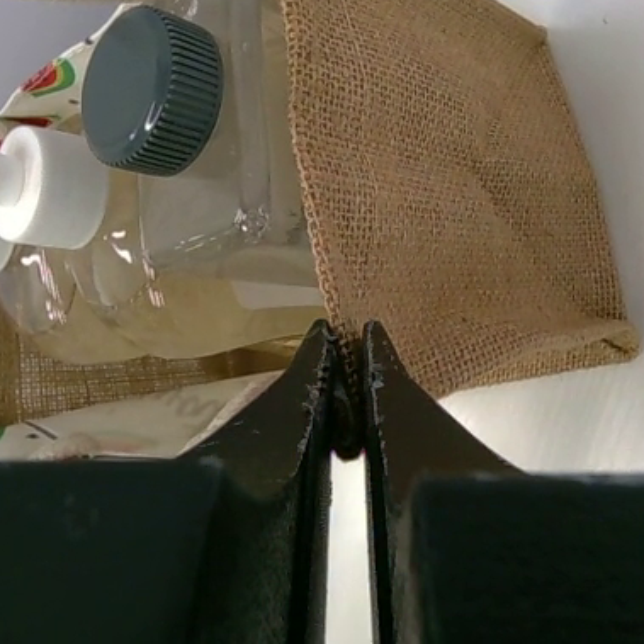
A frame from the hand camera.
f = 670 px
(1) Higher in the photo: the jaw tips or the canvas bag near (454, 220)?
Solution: the canvas bag near (454, 220)
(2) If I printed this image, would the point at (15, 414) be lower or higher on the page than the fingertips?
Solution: lower
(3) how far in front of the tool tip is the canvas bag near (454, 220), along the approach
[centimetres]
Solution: 3.6 centimetres
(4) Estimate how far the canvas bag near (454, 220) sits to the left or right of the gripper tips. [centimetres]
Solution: right 2.7 centimetres
